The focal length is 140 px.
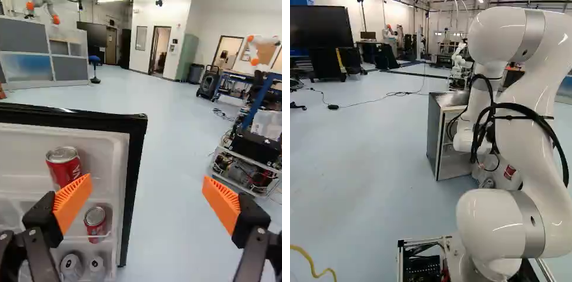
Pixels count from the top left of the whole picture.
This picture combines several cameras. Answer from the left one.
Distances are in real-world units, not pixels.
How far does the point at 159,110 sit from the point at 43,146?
2814 mm

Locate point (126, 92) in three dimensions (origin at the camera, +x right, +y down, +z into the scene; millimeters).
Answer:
(-380, -1322, 3943)

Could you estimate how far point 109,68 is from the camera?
805.6 centimetres

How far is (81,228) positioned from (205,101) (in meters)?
4.708

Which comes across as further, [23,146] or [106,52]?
[106,52]

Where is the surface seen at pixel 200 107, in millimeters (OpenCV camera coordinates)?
(1533, -851, 3572)

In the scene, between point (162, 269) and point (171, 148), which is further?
point (171, 148)

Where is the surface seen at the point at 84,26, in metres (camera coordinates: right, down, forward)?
(-2.807, -5.753, 7.392)

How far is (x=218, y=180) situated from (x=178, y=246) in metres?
0.808

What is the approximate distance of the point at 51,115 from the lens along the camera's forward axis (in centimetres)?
27.1

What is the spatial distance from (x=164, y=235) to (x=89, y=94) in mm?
3281

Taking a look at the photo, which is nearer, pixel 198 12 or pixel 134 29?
pixel 198 12

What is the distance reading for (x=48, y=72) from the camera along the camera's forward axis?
10.808 feet

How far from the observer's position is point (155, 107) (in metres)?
3.108

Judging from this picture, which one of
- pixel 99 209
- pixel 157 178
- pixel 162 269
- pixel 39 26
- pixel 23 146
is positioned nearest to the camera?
pixel 23 146

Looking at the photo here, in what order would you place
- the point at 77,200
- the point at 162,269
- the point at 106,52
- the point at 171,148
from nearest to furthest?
the point at 77,200
the point at 162,269
the point at 171,148
the point at 106,52

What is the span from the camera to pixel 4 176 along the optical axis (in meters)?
0.330

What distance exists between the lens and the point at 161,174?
4.422 feet

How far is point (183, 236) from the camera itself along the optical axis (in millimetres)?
856

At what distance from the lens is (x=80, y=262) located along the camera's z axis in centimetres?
56.3

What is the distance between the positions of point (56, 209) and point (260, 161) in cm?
134.2

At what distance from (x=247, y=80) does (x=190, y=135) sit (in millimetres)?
2983

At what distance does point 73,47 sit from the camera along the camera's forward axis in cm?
342.9
